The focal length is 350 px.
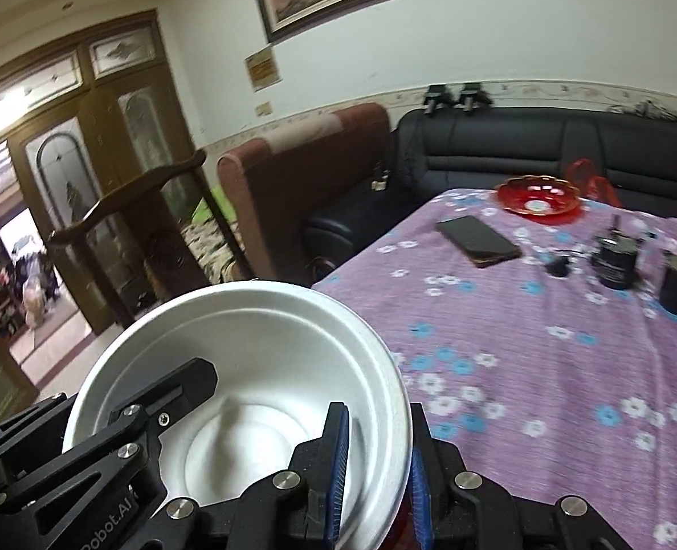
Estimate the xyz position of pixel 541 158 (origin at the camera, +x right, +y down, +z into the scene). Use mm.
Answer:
(806, -505, 1205)

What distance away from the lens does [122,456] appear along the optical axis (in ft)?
0.243

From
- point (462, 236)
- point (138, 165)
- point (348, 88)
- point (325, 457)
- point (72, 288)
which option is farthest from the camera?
point (138, 165)

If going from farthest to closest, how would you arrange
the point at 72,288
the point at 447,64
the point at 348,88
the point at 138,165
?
the point at 138,165, the point at 72,288, the point at 348,88, the point at 447,64

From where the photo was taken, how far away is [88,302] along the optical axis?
243.1 centimetres

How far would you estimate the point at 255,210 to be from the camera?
4.378 ft

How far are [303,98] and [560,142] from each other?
5.350ft

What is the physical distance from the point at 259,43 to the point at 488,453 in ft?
8.786

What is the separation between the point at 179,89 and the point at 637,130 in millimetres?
3464

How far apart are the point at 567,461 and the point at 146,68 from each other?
365.4 cm

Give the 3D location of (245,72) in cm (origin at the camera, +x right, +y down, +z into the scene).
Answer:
(-73.6, -156.7, 230.2)

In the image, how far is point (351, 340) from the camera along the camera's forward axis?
0.394ft

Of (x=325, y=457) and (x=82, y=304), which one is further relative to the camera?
(x=82, y=304)

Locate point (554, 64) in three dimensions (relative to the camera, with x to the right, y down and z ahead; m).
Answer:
(0.928, -1.004, 1.148)

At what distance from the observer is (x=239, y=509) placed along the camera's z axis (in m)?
0.061

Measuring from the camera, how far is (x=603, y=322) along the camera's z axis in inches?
11.66

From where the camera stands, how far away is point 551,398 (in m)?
0.245

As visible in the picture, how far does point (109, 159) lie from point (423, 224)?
116.18 inches

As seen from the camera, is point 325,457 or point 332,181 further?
point 332,181

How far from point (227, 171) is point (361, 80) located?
1.063 meters

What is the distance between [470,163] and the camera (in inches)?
55.36

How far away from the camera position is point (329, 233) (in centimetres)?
141.3

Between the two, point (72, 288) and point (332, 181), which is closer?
point (332, 181)
